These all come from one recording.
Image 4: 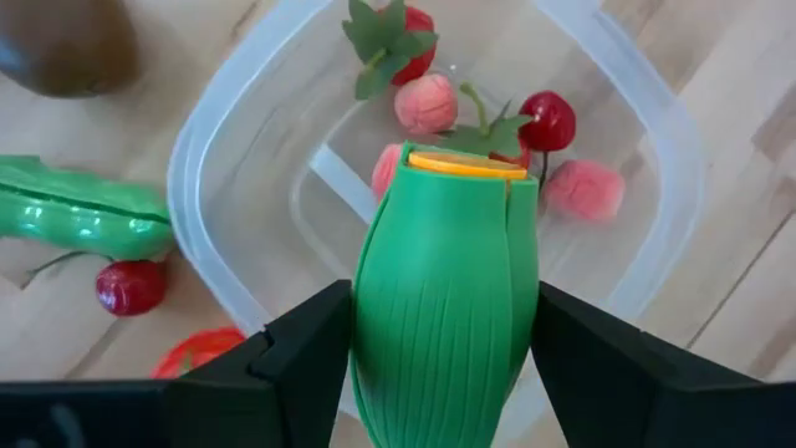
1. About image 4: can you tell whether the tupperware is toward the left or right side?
left
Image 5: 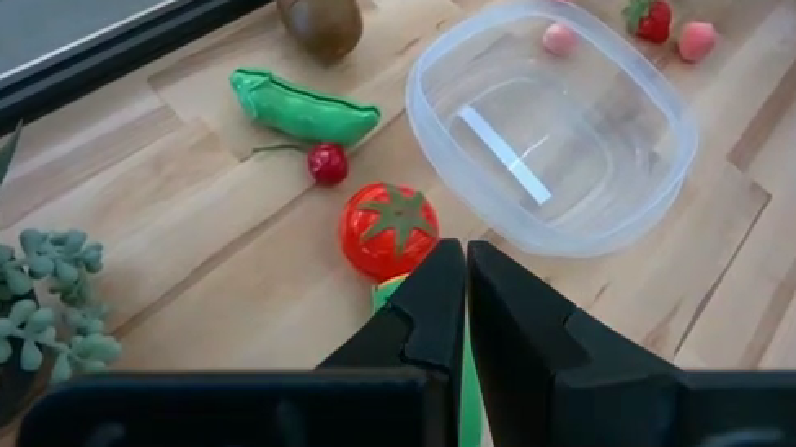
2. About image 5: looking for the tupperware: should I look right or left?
right
